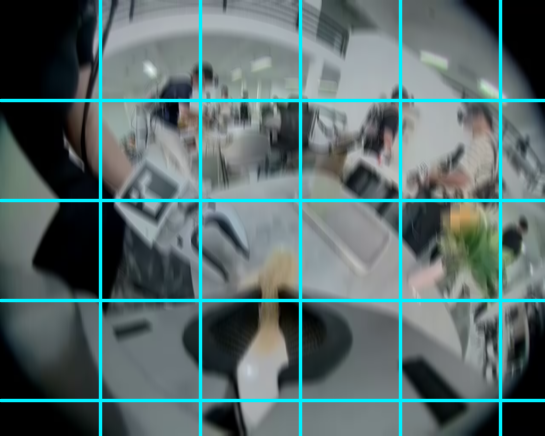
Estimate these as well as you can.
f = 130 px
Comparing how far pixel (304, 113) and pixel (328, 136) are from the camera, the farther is pixel (328, 136).
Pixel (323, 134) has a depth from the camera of 2.31 metres.
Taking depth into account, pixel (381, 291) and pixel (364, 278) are 0.06 metres apart.
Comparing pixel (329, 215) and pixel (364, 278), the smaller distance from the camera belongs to pixel (364, 278).
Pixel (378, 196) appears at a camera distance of 2.03 metres.
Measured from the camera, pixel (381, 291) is 0.25 metres away.
